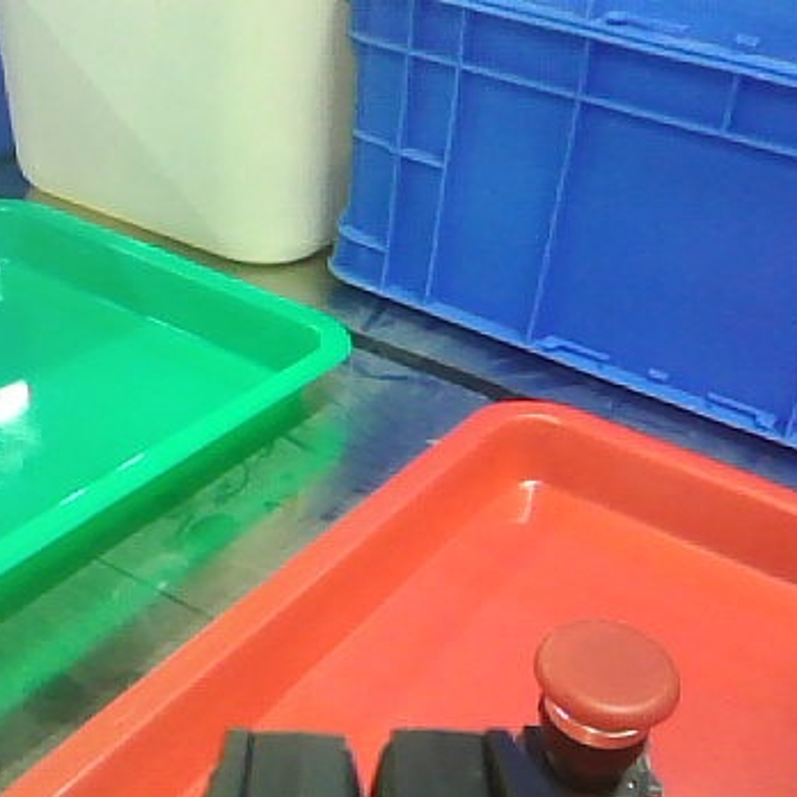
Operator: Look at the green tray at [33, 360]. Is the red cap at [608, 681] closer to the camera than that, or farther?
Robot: Closer
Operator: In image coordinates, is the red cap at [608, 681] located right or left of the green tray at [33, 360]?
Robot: Right
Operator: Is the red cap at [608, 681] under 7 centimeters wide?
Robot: Yep
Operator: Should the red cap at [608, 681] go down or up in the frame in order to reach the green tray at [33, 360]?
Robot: Up
